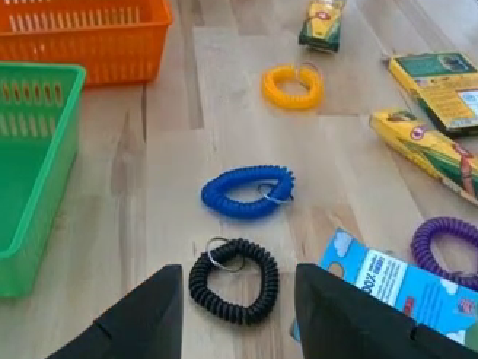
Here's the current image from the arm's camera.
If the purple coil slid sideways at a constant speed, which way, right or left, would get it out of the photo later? left
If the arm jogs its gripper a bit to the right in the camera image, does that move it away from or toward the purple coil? toward
